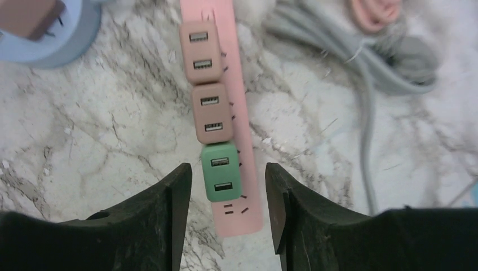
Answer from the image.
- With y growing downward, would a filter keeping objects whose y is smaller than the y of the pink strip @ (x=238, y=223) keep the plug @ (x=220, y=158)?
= yes
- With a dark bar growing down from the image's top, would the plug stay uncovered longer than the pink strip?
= no
